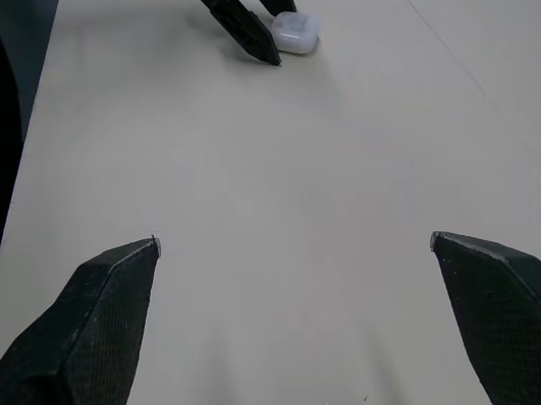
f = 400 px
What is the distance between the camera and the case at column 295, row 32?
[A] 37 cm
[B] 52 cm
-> A
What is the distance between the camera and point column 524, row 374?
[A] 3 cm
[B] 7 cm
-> B
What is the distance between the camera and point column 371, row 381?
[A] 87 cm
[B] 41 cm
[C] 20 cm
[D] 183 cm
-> C
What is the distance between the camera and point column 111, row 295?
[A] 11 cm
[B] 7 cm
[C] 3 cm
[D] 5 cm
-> B
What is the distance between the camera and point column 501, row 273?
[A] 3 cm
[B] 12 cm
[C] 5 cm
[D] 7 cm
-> D
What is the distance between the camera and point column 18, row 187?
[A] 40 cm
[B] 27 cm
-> B
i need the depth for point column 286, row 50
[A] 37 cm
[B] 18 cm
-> A
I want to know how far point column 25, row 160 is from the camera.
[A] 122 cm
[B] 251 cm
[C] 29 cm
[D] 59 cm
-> C
